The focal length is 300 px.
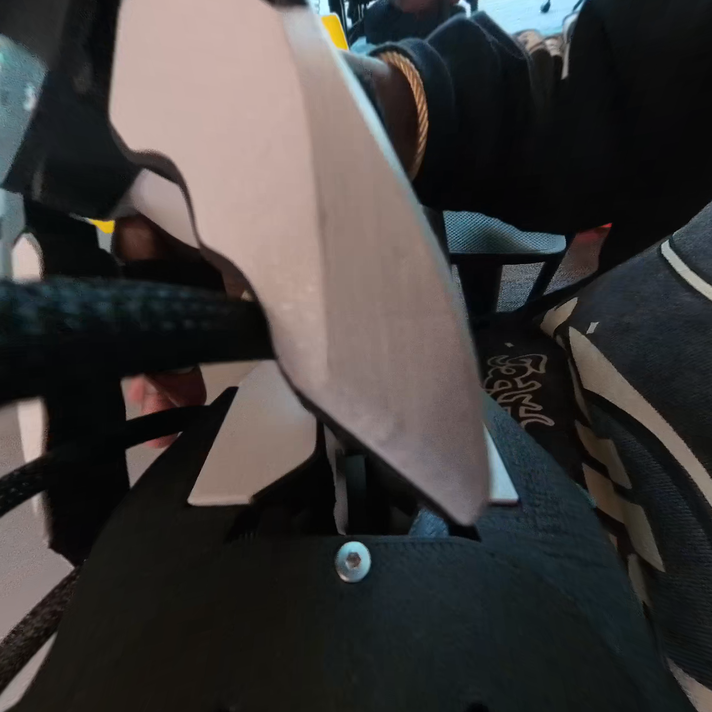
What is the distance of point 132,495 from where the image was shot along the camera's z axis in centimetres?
6.3

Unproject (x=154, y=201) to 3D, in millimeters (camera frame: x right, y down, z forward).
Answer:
(-57, -43, 84)

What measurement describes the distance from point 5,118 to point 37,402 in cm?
7.3

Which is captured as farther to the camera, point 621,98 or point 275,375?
point 621,98

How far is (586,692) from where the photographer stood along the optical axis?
0.122 ft

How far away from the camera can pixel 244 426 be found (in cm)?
8.0

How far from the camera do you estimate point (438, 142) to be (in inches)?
5.61

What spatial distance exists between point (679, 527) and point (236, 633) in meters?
0.127

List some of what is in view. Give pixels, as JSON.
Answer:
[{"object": "gold bracelet", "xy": [422, 116]}]

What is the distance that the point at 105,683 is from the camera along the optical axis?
3.8cm

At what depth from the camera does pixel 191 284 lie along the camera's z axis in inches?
4.08

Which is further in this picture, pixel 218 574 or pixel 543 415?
pixel 543 415

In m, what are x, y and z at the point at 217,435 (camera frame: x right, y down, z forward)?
(-0.036, 0.021, 0.077)

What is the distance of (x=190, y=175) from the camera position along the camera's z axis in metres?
0.039

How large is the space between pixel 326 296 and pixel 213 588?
0.049m

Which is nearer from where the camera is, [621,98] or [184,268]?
[184,268]

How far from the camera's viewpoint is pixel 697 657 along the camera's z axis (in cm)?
8.2
